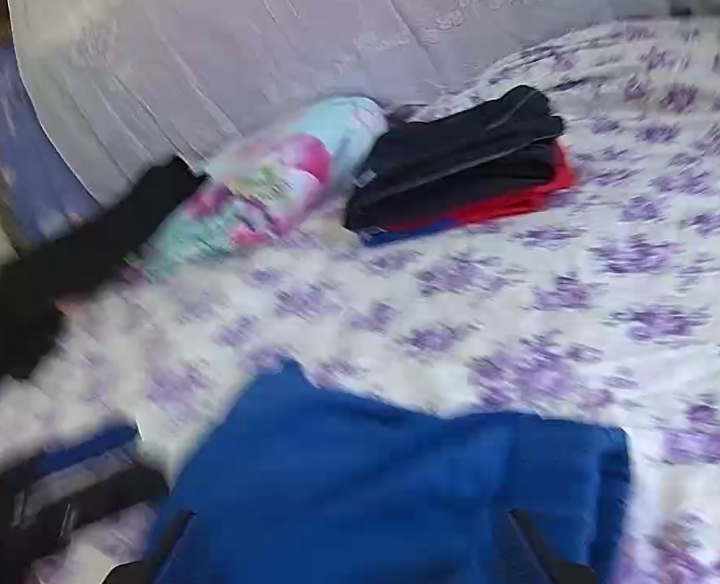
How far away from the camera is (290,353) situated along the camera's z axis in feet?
1.425

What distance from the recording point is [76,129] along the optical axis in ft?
3.888

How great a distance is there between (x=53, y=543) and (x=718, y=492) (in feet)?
0.873

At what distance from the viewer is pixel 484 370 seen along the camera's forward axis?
310mm

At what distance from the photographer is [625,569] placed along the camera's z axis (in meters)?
0.160

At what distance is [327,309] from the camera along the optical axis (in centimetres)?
48.3

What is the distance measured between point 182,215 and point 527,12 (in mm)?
681

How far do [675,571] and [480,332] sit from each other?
0.719 ft

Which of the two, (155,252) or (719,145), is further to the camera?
(155,252)

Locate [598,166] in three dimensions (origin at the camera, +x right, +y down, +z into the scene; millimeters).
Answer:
(291, -166, 555)

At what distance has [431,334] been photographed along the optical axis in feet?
1.228

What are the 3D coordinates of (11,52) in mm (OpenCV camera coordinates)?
(-1189, -920, 1284)

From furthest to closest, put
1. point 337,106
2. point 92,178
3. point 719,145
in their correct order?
point 92,178, point 337,106, point 719,145

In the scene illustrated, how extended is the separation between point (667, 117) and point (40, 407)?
3.150ft

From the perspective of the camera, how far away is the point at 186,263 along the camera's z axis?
2.625 feet

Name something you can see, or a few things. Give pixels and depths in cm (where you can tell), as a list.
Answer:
- black garment (70,259): 86.2 cm
- pants (352,565)

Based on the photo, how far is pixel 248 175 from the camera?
2.341 feet

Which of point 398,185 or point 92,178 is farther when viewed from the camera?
point 92,178
